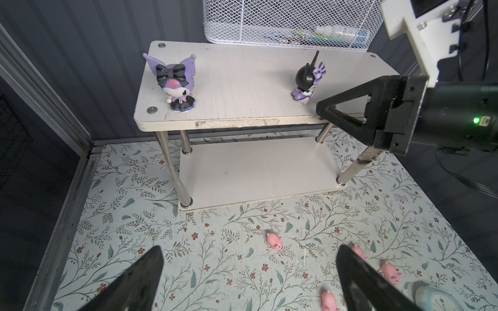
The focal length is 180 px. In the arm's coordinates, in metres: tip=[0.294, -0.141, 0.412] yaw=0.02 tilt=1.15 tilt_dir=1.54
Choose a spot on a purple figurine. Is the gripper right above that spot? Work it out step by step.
Purple figurine: at (176, 83)
Going straight down, the gripper lands at: (228, 295)
Offset right in the picture ≈ -0.075 m
Offset up in the picture ≈ 0.156 m
Picture right, in the arm's axes = (cos(yaw), sin(yaw)) = (cos(0.02), sin(0.02)) = (1.000, 0.020)
Picture up, in the arm's axes = (-sin(yaw), cos(yaw)) = (-0.020, 1.000)
Move = offset right × picture right + offset up × picture up = -0.075 × (1.000, 0.020) + 0.156 × (-0.020, 1.000) = (-0.078, 0.154) m
Target = tip + move = (0.294, -0.141) + (-0.078, 0.154) = (0.216, 0.013) m
Length of the move = √((-0.078)² + 0.154²) = 0.173 m
Lined up (within 0.02 m)? 0.173 ≥ 0.02, so no
